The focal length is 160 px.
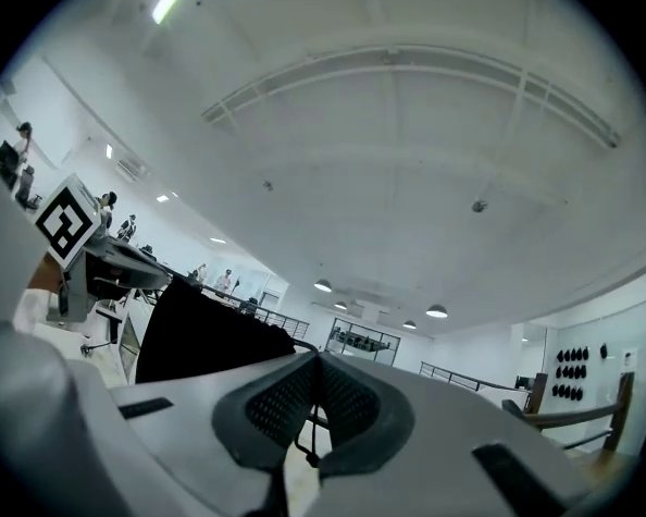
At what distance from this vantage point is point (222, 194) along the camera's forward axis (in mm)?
2683

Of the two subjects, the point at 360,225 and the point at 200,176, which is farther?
the point at 360,225

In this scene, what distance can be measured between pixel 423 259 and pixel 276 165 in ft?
12.02

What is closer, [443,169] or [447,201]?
[443,169]

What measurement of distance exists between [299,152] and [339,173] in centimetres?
75.3

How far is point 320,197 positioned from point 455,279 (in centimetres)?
374.0

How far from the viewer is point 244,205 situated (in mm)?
3102

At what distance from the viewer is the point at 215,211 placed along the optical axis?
2.73 meters

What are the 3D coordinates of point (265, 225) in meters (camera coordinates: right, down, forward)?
(-1.335, -0.775, 3.707)

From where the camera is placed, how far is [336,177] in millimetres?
2717

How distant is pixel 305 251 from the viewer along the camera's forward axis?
5012 millimetres

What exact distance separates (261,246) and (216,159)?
7.021ft

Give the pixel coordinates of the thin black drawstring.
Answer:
(314, 437)

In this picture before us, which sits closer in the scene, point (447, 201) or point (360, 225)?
point (447, 201)

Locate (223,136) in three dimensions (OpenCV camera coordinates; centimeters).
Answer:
(-172.4, -216.4, 227.1)

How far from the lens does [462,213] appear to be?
2.18 m

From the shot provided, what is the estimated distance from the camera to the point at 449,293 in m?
3.91

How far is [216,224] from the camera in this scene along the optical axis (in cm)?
284.6
